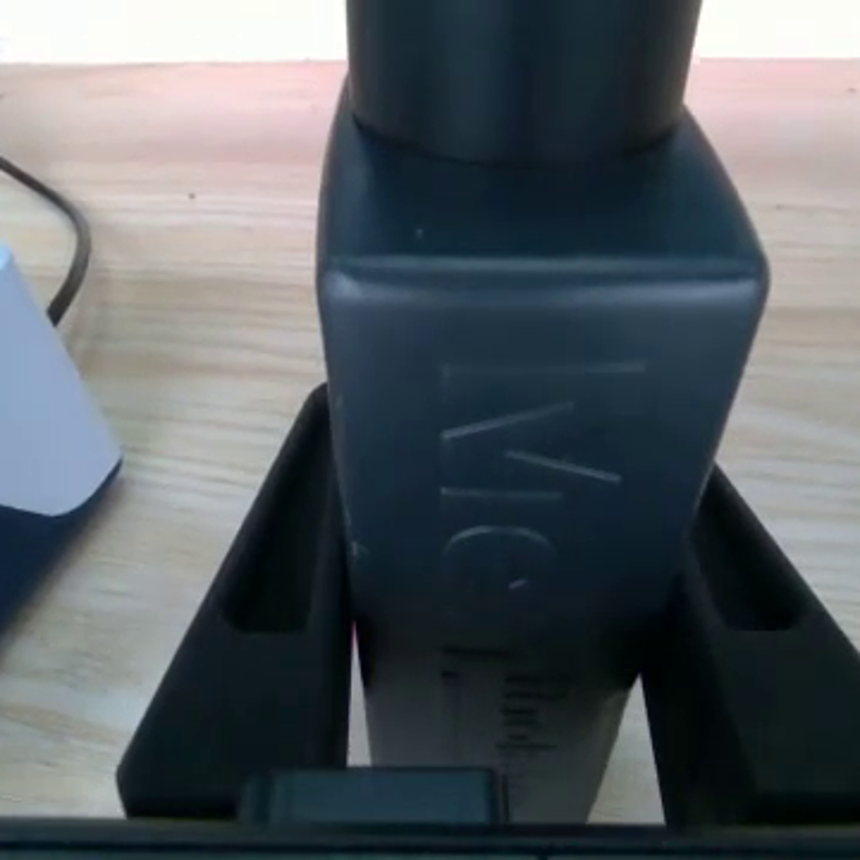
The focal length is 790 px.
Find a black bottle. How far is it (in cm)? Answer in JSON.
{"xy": [541, 263], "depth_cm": 5.7}
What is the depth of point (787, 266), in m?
0.24
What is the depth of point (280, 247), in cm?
27.9
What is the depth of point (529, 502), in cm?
7.1
